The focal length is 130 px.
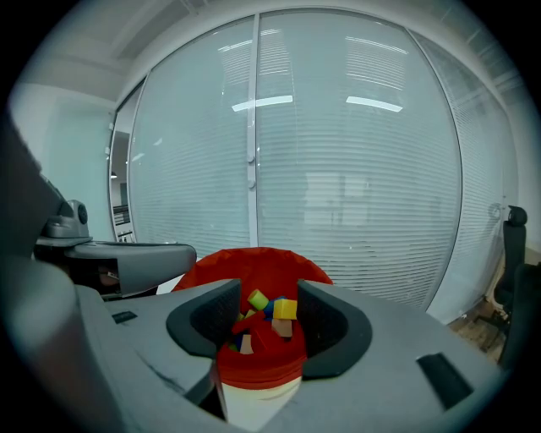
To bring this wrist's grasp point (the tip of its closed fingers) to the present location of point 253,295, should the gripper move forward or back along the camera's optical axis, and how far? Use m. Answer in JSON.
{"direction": "forward", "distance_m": 0.091}

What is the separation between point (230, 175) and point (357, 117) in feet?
1.739

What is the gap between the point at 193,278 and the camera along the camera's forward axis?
0.140 m

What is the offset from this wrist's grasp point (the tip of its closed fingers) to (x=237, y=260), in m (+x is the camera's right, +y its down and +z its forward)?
(-0.048, 0.017, 0.087)

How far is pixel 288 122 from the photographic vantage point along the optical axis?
39.4cm

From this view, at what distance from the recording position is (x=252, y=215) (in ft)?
1.530

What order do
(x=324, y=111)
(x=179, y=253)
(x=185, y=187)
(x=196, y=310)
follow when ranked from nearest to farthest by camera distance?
(x=196, y=310), (x=179, y=253), (x=324, y=111), (x=185, y=187)

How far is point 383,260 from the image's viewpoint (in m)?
0.396

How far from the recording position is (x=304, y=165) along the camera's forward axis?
40.9 cm

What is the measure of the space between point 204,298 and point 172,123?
86.3 centimetres

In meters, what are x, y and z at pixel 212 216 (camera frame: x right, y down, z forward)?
(-0.256, 0.000, 0.524)

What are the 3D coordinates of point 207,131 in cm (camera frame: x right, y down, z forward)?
(-28.2, -37.3, 46.7)

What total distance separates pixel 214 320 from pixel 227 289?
2.4 cm

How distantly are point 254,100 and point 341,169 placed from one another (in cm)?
42.1

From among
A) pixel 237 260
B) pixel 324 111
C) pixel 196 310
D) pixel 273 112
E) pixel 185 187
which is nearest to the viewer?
pixel 196 310

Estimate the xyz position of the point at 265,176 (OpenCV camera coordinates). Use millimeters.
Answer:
(-21, -142, 444)

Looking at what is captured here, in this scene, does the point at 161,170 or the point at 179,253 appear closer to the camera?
the point at 179,253

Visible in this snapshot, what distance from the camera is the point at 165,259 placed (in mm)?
79

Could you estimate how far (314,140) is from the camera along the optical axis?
0.388m

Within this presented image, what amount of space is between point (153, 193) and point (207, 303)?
87.8 cm

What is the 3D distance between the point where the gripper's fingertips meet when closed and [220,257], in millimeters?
103

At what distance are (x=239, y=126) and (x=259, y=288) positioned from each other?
0.545 metres

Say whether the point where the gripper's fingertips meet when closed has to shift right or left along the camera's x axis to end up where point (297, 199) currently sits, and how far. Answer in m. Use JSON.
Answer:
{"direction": "right", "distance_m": 0.098}

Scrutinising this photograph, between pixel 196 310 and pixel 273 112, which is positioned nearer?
pixel 196 310

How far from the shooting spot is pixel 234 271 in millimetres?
193

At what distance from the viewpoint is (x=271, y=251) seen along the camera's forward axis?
0.199 meters

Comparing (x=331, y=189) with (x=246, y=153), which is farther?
(x=246, y=153)
